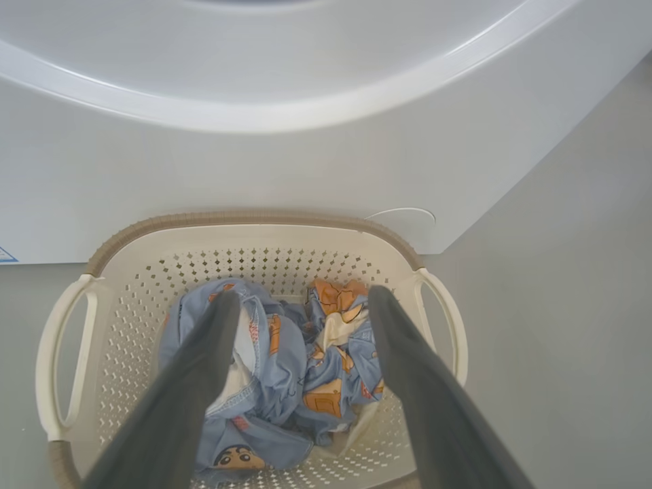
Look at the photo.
Looking at pixel [138, 157] and pixel [104, 75], what sits nearer the lens is pixel [104, 75].
The Euclidean distance from pixel [331, 114] to pixel [602, 319] measures 0.56 m.
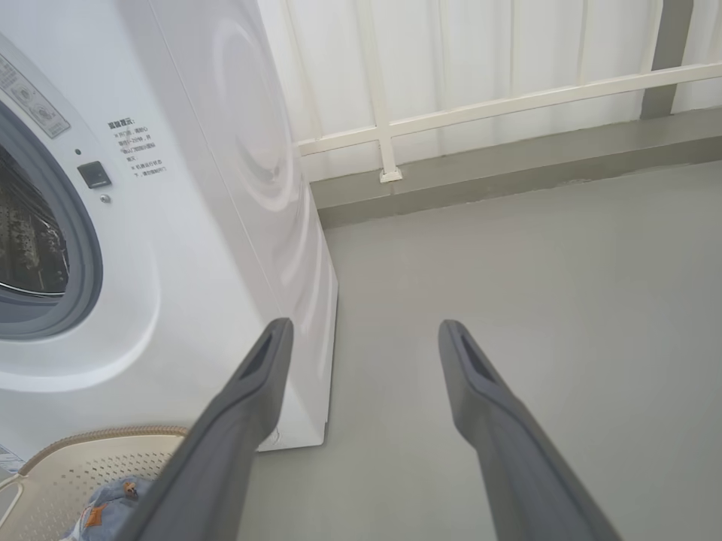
Looking at pixel [25, 28] and pixel [709, 244], what sits nearer the lens is pixel [25, 28].
The Euclidean distance from pixel [134, 163] to pixel [547, 391] measures 0.63 m.
